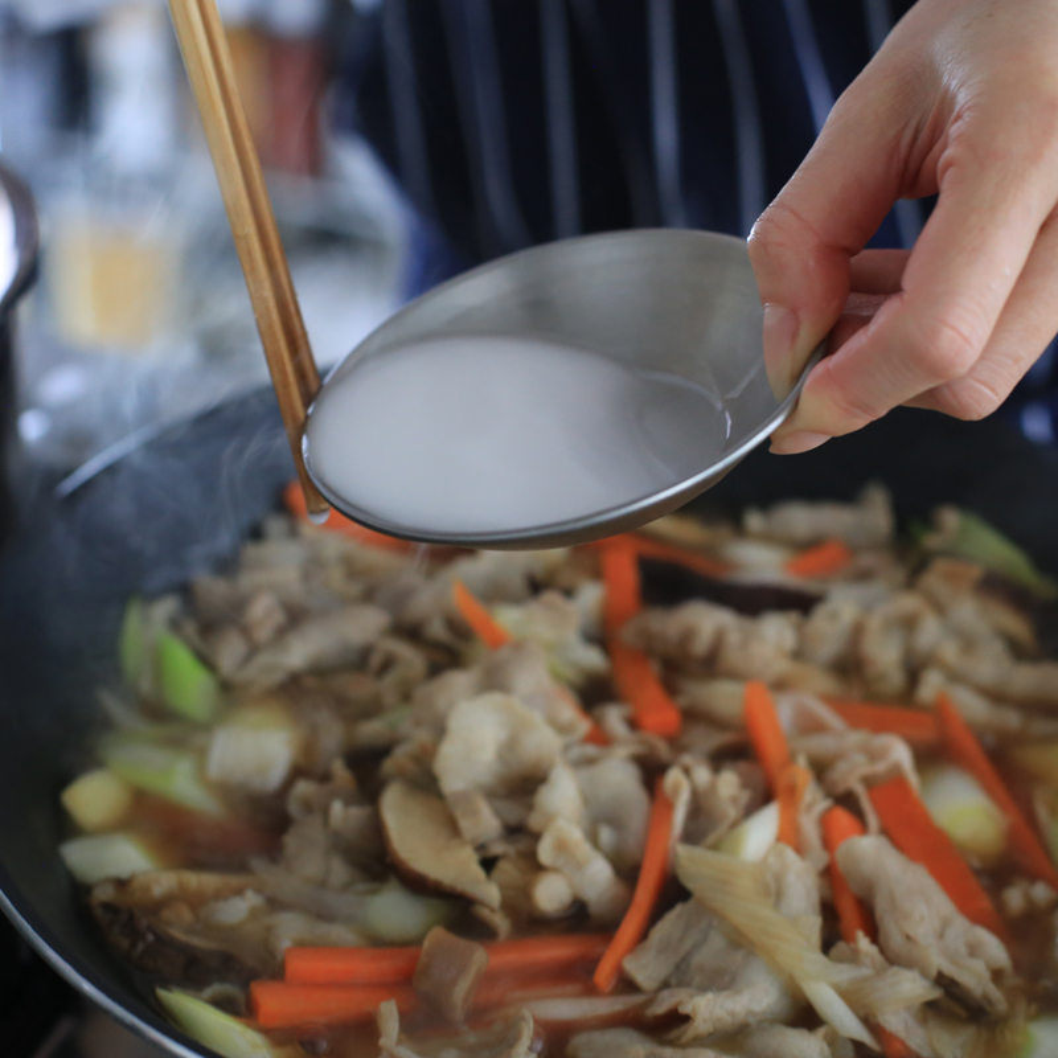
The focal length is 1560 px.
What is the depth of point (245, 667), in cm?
35.5
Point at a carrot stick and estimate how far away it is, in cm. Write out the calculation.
Location: (409, 958)
Edges: (284, 968), (605, 950)
Apparent size = sqrt((605 - 284)**2 + (968 - 950)**2) = 322 px
Physical size ~ 5.9 cm
Depth = focal length * physical size / apparent size = 1560 * 5.9 / 322 = 28.6 cm
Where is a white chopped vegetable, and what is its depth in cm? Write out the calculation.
Location: (792, 943)
Edges: (676, 853), (893, 1009)
Apparent size = sqrt((893 - 676)**2 + (1009 - 853)**2) = 267 px
Physical size ~ 4.8 cm
Depth = focal length * physical size / apparent size = 1560 * 4.8 / 267 = 28.0 cm
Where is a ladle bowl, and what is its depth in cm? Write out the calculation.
Location: (614, 320)
Edges: (308, 415), (761, 316)
Apparent size = sqrt((761 - 308)**2 + (415 - 316)**2) = 464 px
Physical size ~ 9.3 cm
Depth = focal length * physical size / apparent size = 1560 * 9.3 / 464 = 31.3 cm
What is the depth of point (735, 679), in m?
0.353
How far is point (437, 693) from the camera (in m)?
0.336
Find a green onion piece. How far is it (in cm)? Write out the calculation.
Location: (160, 771)
Edges: (103, 742), (222, 806)
Apparent size = sqrt((222 - 103)**2 + (806 - 742)**2) = 135 px
Physical size ~ 2.9 cm
Depth = focal length * physical size / apparent size = 1560 * 2.9 / 135 = 33.5 cm
